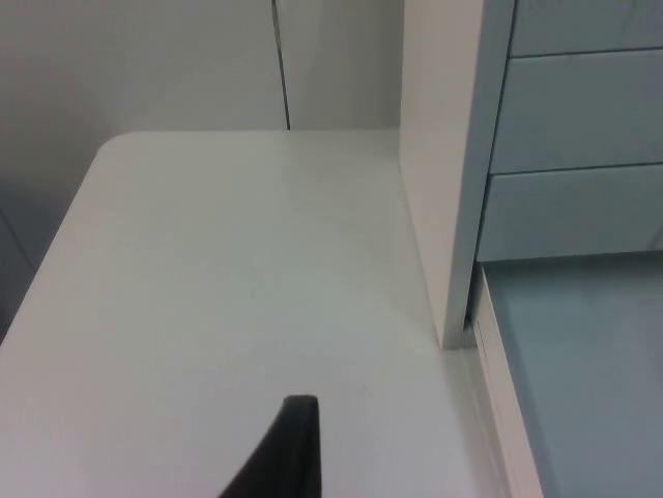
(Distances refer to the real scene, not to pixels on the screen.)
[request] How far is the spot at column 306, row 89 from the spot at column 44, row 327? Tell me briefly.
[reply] Approximately 361 millimeters.
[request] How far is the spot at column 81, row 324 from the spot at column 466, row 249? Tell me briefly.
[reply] Approximately 330 millimeters.
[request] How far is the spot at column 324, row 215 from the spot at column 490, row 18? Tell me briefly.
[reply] Approximately 341 millimeters.
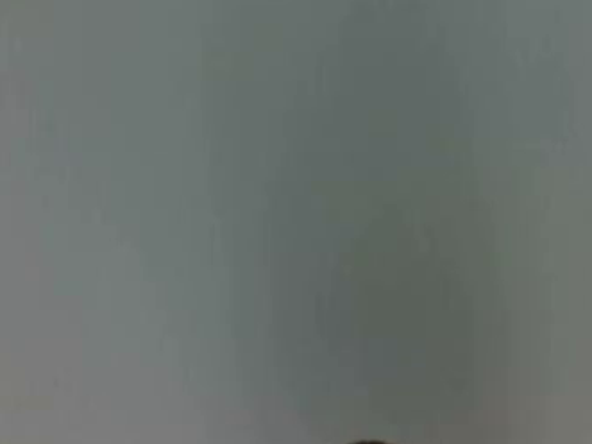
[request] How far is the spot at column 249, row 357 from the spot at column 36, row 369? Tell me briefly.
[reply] Approximately 75 millimeters.
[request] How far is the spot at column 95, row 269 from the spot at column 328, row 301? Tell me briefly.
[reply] Approximately 85 millimeters.
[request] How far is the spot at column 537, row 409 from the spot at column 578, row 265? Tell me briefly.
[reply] Approximately 54 millimeters.
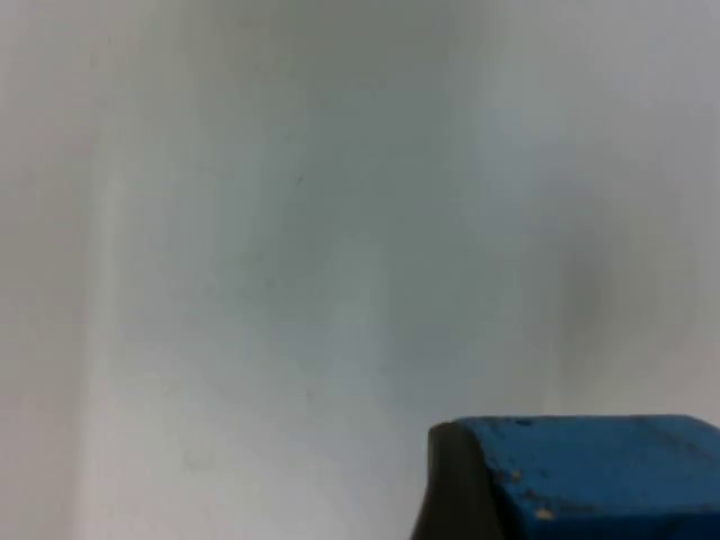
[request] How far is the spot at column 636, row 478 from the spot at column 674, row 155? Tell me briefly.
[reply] Approximately 139 millimeters.
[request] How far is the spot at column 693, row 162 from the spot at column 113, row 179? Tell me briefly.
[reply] Approximately 172 millimeters.
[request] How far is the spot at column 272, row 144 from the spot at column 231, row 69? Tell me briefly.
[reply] Approximately 24 millimeters.
